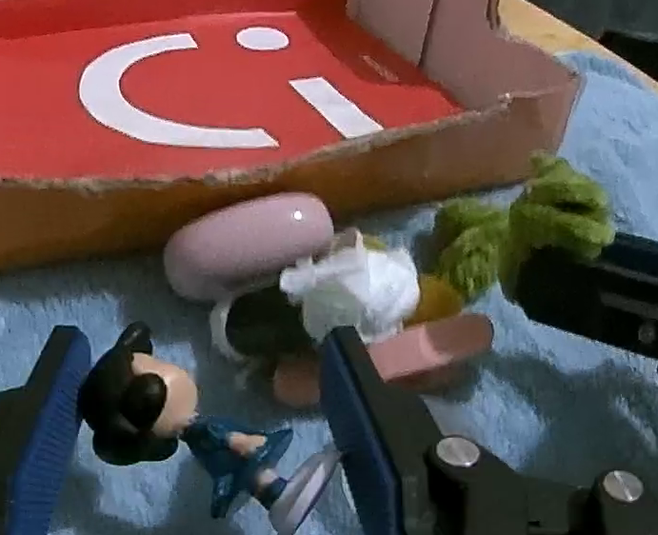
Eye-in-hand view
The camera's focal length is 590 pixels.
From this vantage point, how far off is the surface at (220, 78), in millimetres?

Close to 291 millimetres.

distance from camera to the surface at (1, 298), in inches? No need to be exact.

6 inches or so.

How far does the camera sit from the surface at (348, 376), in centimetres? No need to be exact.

11 centimetres from the camera.

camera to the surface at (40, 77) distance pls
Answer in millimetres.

The depth is 261 millimetres.

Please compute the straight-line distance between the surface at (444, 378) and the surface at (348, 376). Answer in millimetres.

79 millimetres

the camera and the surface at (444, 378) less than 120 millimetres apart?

nope

